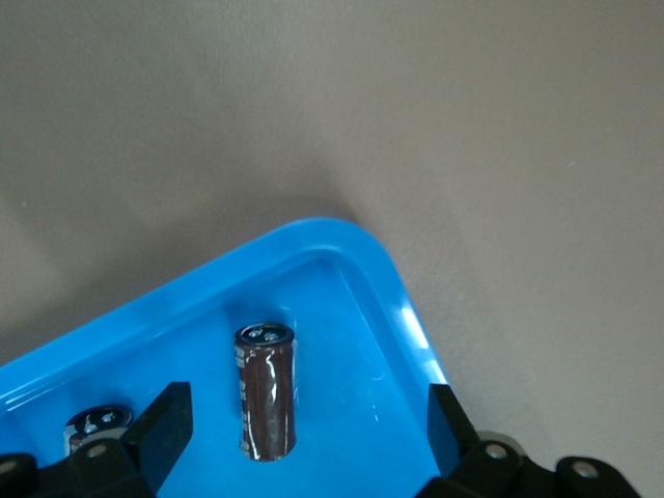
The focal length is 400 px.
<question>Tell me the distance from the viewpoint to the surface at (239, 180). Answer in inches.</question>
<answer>I'd estimate 7.7 inches.</answer>
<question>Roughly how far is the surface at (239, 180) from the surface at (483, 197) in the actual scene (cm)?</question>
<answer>Estimated: 12.3 centimetres.</answer>
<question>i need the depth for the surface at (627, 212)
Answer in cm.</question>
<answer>21.2 centimetres or so.</answer>
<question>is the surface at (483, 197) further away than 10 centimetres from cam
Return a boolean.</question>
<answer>true</answer>
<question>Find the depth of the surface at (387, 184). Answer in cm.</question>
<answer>About 20.1 centimetres.</answer>
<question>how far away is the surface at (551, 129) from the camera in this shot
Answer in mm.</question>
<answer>Its depth is about 200 millimetres.</answer>
